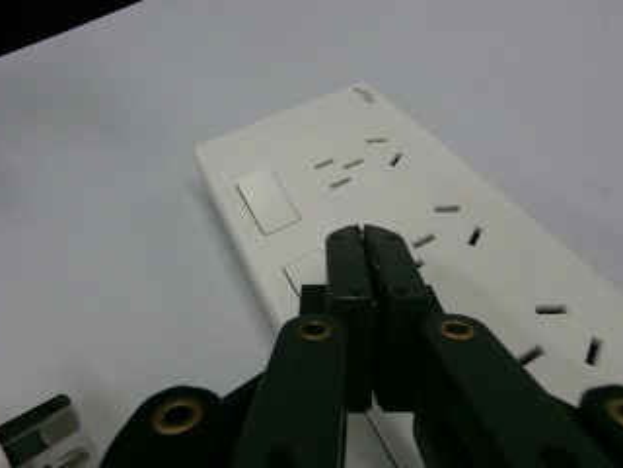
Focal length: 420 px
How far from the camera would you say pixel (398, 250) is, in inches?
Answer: 3.5 inches.
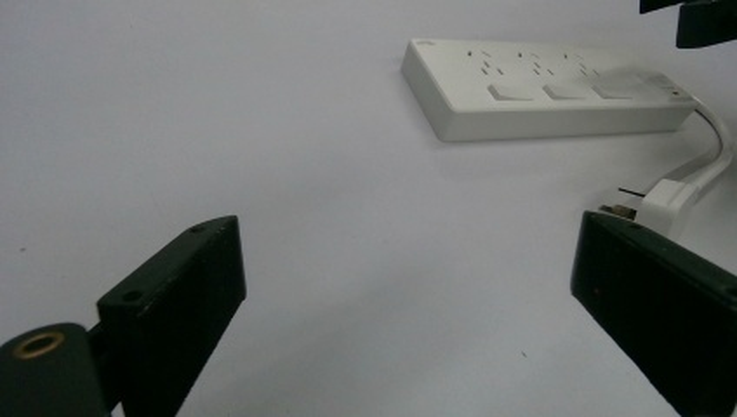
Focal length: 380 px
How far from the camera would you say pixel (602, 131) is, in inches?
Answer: 10.7 inches.
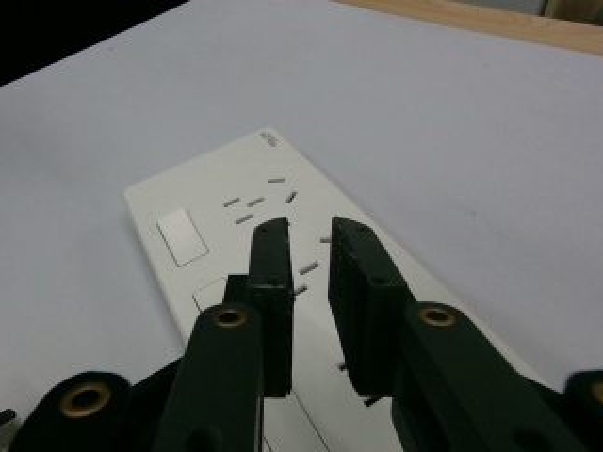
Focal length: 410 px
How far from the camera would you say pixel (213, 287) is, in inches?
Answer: 5.9 inches.
